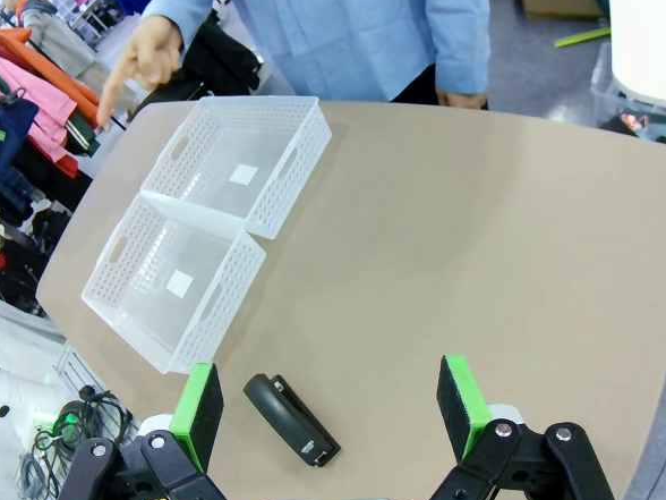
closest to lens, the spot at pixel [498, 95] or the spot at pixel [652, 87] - the spot at pixel [652, 87]
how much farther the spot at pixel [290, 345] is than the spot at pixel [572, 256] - 102 millimeters
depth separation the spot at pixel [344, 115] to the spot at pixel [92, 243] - 184 millimeters
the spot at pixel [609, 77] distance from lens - 1375 millimeters
